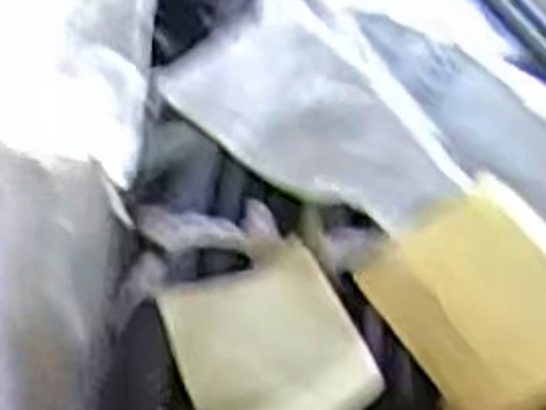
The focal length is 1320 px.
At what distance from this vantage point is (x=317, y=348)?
1014 millimetres

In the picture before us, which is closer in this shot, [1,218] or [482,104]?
[1,218]

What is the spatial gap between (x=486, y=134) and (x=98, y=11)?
1.039 feet

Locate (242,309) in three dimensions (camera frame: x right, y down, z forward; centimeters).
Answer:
(-2.4, 8.4, 106.7)

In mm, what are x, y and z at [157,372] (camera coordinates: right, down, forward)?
(-92, 134, 1063)

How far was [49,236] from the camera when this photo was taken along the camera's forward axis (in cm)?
96.0

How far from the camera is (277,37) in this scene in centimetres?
93.8

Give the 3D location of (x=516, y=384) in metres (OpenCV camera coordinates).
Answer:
(0.162, 0.120, 0.872)

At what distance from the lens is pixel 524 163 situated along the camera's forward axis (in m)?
0.992

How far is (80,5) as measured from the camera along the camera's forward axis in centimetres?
103.0

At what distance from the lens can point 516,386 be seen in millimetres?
873

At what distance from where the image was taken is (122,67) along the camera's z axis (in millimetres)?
1007

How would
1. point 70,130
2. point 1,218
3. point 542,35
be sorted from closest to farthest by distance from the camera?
point 1,218
point 70,130
point 542,35

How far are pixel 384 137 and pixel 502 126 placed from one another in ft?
0.414

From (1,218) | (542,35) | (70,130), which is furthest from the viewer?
(542,35)

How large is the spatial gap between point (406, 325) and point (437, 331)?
2.3 centimetres

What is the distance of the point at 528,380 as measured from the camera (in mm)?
870

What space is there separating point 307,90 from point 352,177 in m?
0.071

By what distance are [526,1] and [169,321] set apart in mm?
427

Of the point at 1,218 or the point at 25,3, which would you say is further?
the point at 25,3

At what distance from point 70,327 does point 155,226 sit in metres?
0.165

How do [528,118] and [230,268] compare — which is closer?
[528,118]

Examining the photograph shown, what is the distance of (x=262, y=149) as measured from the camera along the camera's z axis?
0.943 m
